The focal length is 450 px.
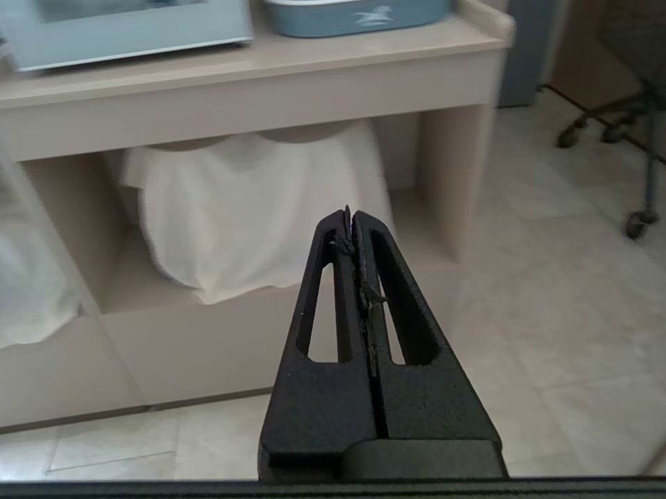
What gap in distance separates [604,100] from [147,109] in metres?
2.311

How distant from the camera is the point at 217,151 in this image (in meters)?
0.879

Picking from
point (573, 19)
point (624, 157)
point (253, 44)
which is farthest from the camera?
point (573, 19)

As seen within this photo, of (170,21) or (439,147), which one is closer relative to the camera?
(170,21)

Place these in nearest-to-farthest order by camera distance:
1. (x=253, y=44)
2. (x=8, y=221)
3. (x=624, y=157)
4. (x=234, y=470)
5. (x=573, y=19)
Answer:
(x=253, y=44) < (x=8, y=221) < (x=234, y=470) < (x=624, y=157) < (x=573, y=19)

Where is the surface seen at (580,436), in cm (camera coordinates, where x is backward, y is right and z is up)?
(-114.3, 61.8, -47.0)

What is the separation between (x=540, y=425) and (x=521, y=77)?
76.97 inches

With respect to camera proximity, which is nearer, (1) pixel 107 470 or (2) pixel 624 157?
(1) pixel 107 470

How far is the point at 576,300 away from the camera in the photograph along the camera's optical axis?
145.8 centimetres

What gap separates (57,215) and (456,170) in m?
0.805

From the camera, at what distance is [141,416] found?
3.952 ft

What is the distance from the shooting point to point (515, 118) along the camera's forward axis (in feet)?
7.722

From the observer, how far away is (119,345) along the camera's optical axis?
3.365 feet

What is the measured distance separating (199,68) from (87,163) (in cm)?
46.1

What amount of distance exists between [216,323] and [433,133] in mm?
674

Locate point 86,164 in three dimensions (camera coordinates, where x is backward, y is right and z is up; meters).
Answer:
(-0.981, -0.553, 0.191)

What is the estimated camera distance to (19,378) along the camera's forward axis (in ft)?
3.419

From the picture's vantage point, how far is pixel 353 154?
0.923 m

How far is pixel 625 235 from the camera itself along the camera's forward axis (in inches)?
65.78

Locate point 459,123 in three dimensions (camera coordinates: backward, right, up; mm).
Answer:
(-912, 253, 255)

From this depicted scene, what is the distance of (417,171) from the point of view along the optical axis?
122.4cm

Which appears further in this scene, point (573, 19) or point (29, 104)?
point (573, 19)

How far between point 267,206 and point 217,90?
0.976ft
